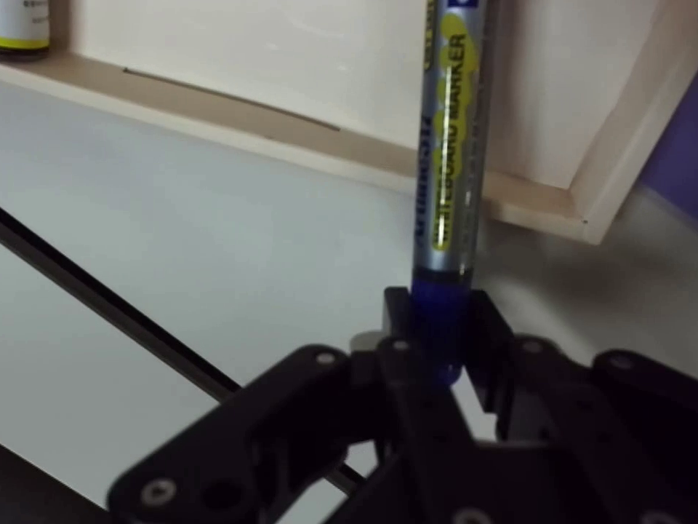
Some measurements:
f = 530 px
The point at (x=343, y=62) is how far from the camera, in inches? Round it. Digits only.
Answer:
7
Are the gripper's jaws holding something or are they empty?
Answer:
The gripper's jaws are closed around an object.
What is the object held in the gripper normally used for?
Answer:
It is normally used for writing or drawing on a whiteboard.
Can you tell how much farther the camera is from the point at (x=315, y=331) than from the marker seen at (x=448, y=167), in inches? Round it. Digits only.
Answer:
4
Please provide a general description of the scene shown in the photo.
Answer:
A dark robotic gripper holds a whiteboard marker with a silver and yellow body and a blue end. Behind it is a shallow, light-coloured wooden tray or box resting on a pale surface crossed by a dark strip. Part of a small object with a white and yellow label is visible at the upper left.
